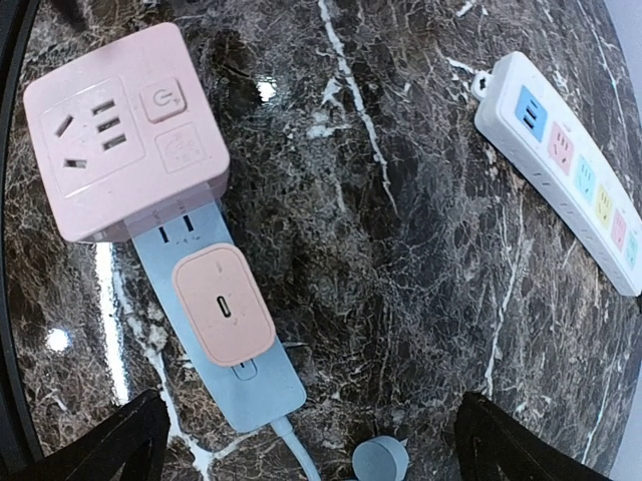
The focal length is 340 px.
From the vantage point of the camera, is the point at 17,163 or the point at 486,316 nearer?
the point at 17,163

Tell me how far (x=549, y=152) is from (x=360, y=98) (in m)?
0.151

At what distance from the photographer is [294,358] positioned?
0.632 feet

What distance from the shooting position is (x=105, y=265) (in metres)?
0.165

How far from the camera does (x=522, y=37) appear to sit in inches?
9.81

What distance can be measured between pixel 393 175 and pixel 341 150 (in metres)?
0.037

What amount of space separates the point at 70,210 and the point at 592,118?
451 millimetres

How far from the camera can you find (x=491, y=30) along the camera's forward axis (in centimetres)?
23.7

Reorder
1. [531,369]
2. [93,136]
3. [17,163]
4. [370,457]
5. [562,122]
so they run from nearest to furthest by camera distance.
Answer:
[93,136] → [17,163] → [370,457] → [562,122] → [531,369]

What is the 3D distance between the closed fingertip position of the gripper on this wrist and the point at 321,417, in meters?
0.119

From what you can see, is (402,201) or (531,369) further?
(531,369)

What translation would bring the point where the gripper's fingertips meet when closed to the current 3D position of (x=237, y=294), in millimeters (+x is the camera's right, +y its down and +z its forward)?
(-26, -34, 23)

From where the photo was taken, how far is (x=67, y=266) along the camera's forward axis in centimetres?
15.8

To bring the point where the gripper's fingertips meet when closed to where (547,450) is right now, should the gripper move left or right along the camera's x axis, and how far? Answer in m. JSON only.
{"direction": "right", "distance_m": 0.053}

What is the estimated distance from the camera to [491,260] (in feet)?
0.757

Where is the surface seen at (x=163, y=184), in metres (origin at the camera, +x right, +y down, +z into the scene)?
(-0.044, -0.017, 0.094)

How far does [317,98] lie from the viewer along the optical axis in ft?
0.643

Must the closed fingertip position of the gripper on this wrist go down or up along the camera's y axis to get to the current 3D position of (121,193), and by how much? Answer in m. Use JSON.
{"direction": "up", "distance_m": 0.066}

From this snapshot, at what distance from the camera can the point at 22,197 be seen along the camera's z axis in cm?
14.9

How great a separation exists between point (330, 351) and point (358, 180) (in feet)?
0.339

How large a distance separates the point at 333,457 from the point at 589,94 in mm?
444

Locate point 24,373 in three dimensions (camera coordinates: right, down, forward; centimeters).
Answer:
(-17.5, 8.0, 14.8)

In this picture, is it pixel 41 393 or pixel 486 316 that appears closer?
pixel 41 393

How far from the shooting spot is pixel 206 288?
0.114m

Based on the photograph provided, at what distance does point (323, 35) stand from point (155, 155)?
0.160m

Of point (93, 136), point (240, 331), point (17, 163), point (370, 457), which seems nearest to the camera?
point (93, 136)

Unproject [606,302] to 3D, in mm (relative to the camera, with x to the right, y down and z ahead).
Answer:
(333, 68, 285)
